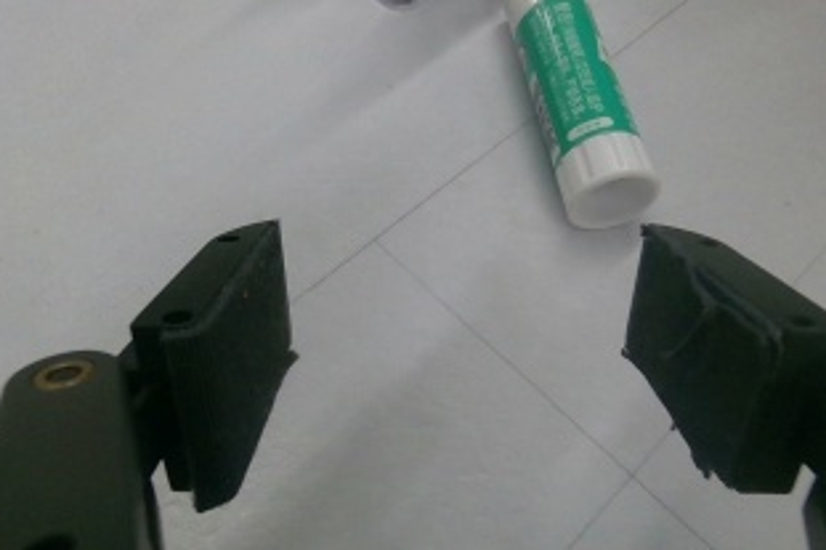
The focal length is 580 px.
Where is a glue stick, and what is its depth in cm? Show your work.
Pixel: (606, 182)
Edge pixels: (540, 119), (621, 94)
Size in pixels = √((621 - 540)² + (119 - 94)²) = 85 px
True size ≈ 2.3 cm
Distance from the camera = focal length × true size / size in pixels = 580 × 2.3 / 85 = 15.7 cm
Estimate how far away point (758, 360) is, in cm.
7.6
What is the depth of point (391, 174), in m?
0.178
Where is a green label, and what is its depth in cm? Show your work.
Pixel: (572, 81)
Edge pixels: (530, 89), (607, 59)
Size in pixels = √((607 - 530)² + (89 - 59)²) = 83 px
True size ≈ 2.3 cm
Distance from the camera = focal length × true size / size in pixels = 580 × 2.3 / 83 = 16.1 cm
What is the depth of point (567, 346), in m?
0.153
